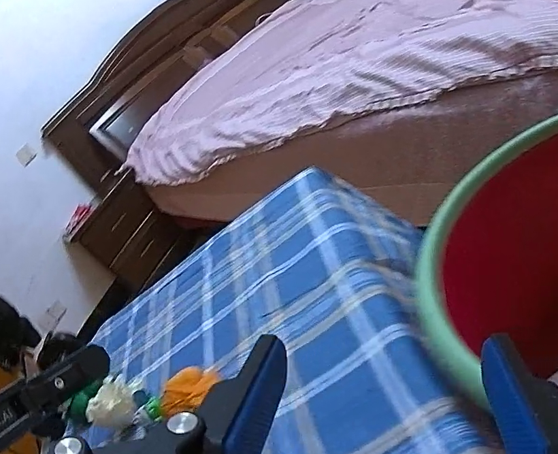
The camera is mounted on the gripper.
**Question:** Tell me the distance from the camera to pixel (167, 70). Write numbers in words.
**Answer:** eighty-nine inches

**Question:** From the camera's point of view, is pixel (280, 120) or pixel (397, 221) farther away?
**Answer:** pixel (280, 120)

**Question:** Which is the more faraway one, pixel (121, 230) or pixel (227, 414)?
**Answer:** pixel (121, 230)

**Question:** Looking at this photo, what's the depth of pixel (482, 46)? Write numbers in words.
**Answer:** twenty-four inches

**Question:** what is distance of pixel (191, 278) to the camera
Write numbers in words.
**Answer:** twenty-one inches

